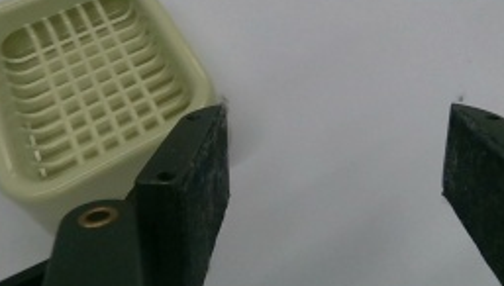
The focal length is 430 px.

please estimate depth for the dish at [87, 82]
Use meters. 0.202
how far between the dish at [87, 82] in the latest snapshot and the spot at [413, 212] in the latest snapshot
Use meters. 0.153
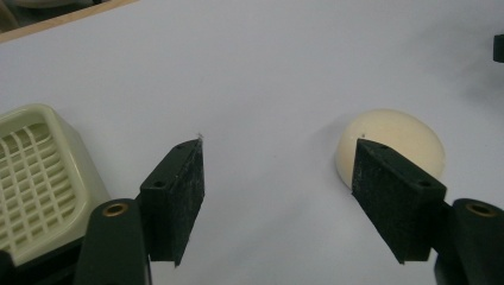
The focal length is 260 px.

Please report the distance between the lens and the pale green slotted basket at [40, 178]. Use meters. 0.180
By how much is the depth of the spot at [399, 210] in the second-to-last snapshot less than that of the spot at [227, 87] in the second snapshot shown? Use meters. 0.086
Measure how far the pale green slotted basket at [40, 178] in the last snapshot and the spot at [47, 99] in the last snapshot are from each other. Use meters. 0.105
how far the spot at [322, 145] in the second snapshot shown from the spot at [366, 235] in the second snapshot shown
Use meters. 0.074
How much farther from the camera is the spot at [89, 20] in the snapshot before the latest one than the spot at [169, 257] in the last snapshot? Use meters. 0.150
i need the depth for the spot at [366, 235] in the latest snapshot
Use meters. 0.168
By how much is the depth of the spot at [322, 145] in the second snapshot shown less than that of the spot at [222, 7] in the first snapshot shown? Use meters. 0.031
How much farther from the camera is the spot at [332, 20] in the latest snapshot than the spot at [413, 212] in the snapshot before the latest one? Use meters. 0.151
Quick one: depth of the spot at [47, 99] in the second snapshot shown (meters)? 0.245
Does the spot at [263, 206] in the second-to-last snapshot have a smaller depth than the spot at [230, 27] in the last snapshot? Yes.
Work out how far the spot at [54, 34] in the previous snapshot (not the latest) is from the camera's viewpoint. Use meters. 0.219
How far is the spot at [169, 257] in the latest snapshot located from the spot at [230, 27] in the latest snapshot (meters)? 0.290
